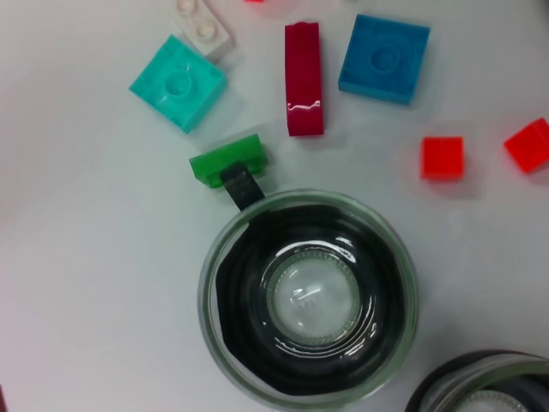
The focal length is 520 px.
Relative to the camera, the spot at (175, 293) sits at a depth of 0.23 metres.
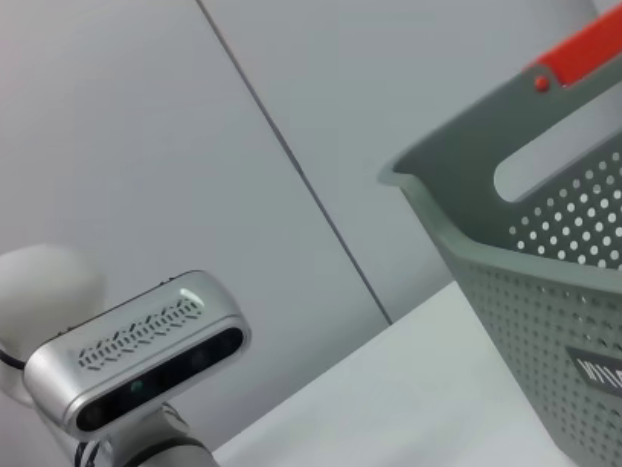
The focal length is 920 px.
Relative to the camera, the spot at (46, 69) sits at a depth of 0.81 metres.
